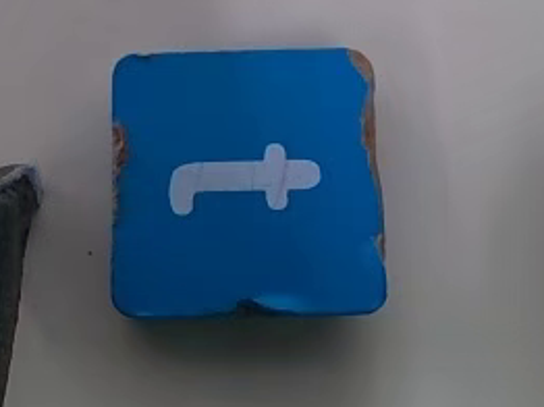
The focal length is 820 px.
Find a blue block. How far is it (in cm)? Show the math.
Location: (243, 150)
Endpoints: (115, 184), (379, 181)
Apparent span = √((379 - 115)² + (184 - 181)²) = 264 px
Real span ≈ 3.0 cm
Depth = focal length · real span / apparent span = 820 · 3.0 / 264 = 9.3 cm
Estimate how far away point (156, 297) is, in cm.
8.9
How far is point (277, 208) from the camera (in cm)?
9.2
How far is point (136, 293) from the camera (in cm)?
9.0
